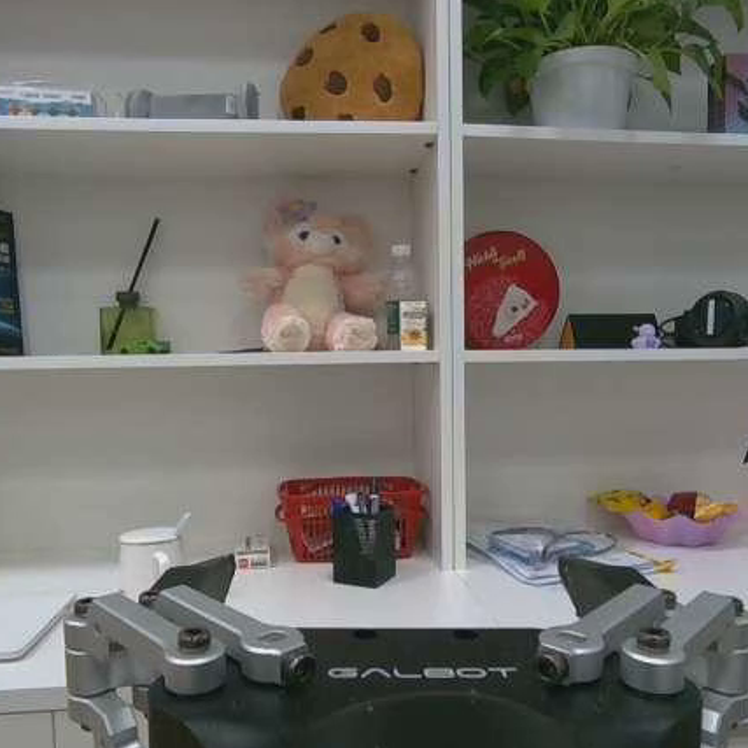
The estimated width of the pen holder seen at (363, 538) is 8.5 centimetres.
